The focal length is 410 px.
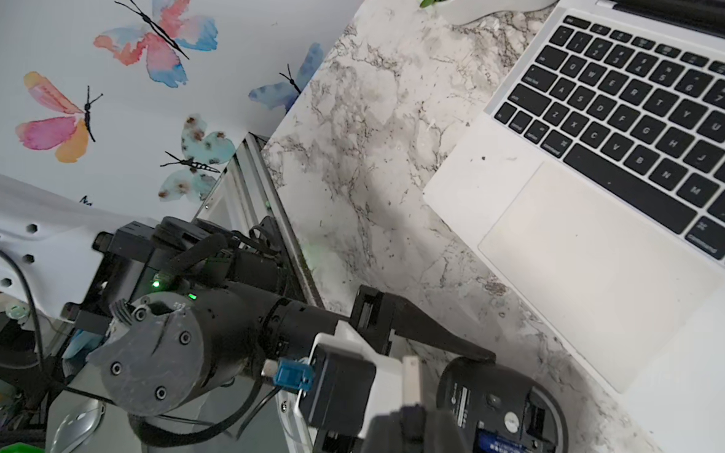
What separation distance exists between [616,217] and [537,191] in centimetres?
5.9

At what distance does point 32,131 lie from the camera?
23.46 inches

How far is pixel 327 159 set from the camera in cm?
52.7

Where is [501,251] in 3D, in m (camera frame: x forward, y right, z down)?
(0.309, 0.108, 0.017)

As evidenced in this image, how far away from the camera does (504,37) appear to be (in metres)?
0.380

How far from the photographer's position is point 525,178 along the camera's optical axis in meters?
0.312

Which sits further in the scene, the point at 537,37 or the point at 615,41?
the point at 537,37

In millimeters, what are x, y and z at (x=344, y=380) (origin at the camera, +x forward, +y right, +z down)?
(199, -7, 67)

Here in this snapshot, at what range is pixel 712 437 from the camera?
0.642 feet

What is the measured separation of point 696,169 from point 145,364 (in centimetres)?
32.3

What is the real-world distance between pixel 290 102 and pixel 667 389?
63.3 centimetres

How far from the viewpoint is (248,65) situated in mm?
650

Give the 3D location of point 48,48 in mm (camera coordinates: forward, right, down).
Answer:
(551, -391, -211)

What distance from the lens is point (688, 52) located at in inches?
9.91

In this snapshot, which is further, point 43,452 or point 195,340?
point 43,452

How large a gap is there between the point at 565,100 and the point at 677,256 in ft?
0.452

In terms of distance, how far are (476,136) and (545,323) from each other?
0.534 ft

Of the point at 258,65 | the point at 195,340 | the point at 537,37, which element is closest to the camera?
the point at 195,340

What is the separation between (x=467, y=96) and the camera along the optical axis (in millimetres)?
391

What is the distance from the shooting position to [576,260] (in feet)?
0.877

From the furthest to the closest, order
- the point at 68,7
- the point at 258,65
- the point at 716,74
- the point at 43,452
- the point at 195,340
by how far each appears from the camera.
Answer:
the point at 43,452
the point at 258,65
the point at 68,7
the point at 716,74
the point at 195,340

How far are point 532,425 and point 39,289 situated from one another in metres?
0.303

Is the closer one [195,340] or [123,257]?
[195,340]
